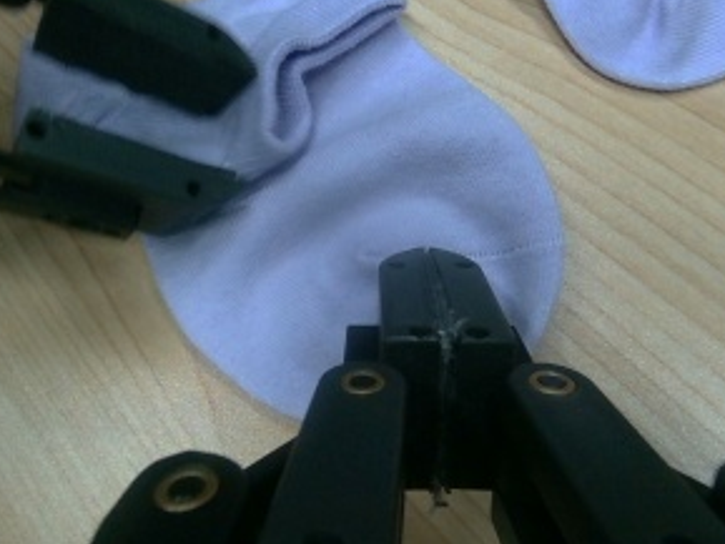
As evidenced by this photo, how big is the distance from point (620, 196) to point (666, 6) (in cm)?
4.8

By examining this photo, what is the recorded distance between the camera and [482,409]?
0.075 metres

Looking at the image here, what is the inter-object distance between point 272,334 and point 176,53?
0.204ft

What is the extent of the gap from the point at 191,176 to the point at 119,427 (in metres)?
0.053

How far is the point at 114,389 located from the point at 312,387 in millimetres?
45

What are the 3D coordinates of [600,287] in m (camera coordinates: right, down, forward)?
(0.050, 0.003, 0.113)

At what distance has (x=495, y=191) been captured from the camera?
0.321 feet

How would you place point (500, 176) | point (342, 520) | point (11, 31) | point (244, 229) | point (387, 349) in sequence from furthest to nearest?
1. point (11, 31)
2. point (244, 229)
3. point (500, 176)
4. point (387, 349)
5. point (342, 520)

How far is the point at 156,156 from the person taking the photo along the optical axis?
0.336ft

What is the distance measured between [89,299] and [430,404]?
0.084m

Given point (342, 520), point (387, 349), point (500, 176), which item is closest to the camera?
point (342, 520)

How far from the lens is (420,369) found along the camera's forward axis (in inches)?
2.97

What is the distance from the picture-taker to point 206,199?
109mm

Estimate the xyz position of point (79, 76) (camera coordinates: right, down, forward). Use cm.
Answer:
(-6.1, -4.2, 11.7)

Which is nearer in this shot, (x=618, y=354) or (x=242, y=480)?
(x=242, y=480)

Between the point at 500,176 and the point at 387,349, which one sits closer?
the point at 387,349

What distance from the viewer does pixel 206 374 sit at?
11.3cm

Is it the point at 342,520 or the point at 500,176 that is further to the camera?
the point at 500,176

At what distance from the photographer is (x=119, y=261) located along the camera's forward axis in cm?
12.4

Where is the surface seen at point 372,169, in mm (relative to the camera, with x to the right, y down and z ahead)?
(2, -22, 116)

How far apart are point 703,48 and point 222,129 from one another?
11.5 cm

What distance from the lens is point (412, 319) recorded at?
3.11 inches

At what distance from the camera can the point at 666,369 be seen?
0.347 feet
